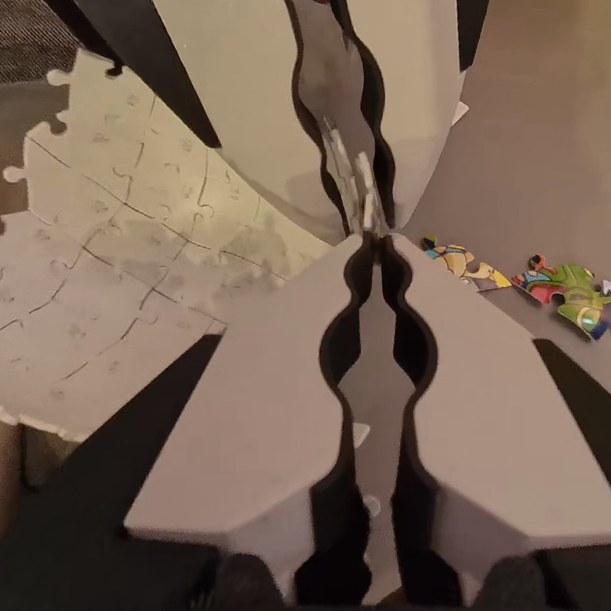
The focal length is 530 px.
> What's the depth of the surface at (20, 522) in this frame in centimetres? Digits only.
7.1
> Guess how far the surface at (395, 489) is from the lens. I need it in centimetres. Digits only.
19.7
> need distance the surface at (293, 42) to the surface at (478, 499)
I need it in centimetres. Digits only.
10.4
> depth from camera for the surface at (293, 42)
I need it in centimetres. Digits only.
12.0
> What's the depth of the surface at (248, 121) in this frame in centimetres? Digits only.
13.2
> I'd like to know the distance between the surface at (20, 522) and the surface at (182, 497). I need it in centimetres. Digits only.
1.9
